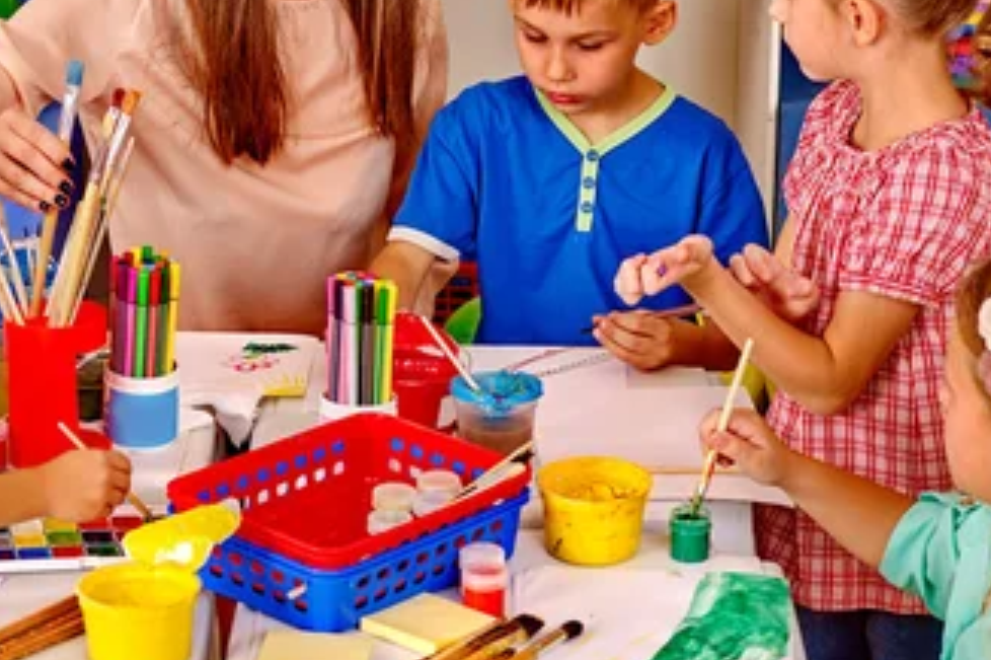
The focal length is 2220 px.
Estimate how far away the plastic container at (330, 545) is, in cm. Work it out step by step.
Edge pixels: (205, 586), (530, 465)
Physical span ≈ 23.1 cm
Span in the image = √((530 − 205)² + (586 − 465)²) = 347 px
Depth = focal length × physical span / span in the image = 2220 × 23.1 / 347 = 147.8 cm
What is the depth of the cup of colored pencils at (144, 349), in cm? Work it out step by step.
Edge pixels: (144, 246), (143, 452)
Physical span ≈ 15.3 cm
Span in the image = √((144 − 143)² + (452 − 246)²) = 206 px
Depth = focal length × physical span / span in the image = 2220 × 15.3 / 206 = 164.9 cm
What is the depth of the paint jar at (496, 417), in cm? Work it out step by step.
Edge pixels: (449, 391), (543, 391)
Physical span ≈ 7.0 cm
Span in the image = 543 − 449 = 94 px
Depth = focal length × physical span / span in the image = 2220 × 7.0 / 94 = 165.3 cm
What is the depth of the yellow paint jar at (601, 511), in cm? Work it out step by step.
Edge pixels: (538, 488), (652, 488)
Physical span ≈ 7.6 cm
Span in the image = 652 − 538 = 114 px
Depth = focal length × physical span / span in the image = 2220 × 7.6 / 114 = 148.0 cm
